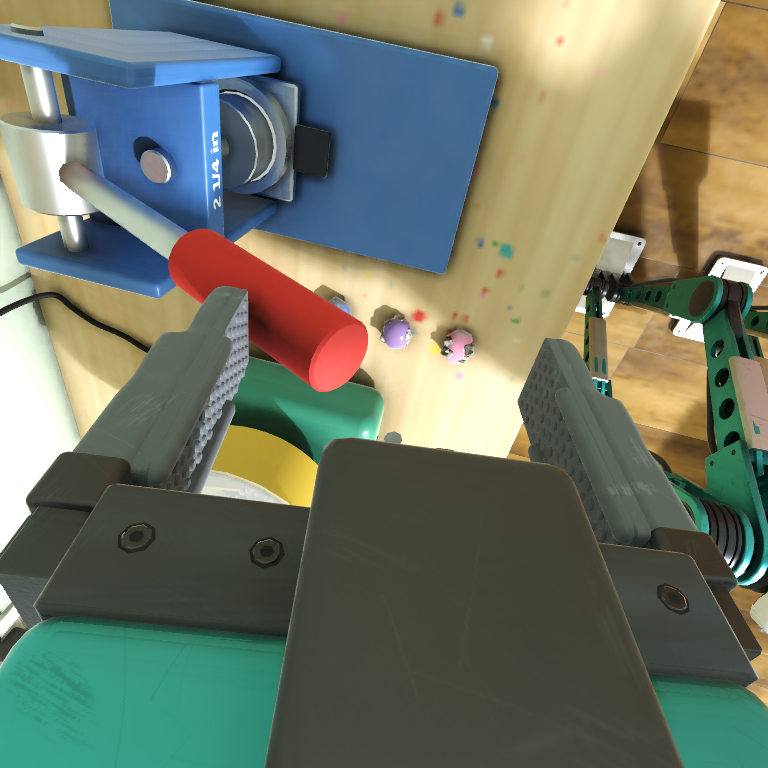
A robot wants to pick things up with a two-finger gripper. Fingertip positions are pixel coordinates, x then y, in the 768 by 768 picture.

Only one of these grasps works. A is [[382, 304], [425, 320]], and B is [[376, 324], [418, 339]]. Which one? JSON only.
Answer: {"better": "B", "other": "slips"}

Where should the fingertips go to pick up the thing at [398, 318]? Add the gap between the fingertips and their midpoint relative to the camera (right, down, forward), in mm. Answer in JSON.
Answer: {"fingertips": [[373, 321], [423, 338]], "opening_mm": 51, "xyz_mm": [14, -52, 454]}

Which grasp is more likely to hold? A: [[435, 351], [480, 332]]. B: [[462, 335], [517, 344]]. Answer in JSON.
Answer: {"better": "A", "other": "finger_hits_object"}

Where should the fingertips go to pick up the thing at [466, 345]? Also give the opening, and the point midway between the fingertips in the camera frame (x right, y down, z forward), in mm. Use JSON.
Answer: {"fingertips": [[431, 341], [485, 347]], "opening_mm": 51, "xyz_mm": [71, -38, 451]}

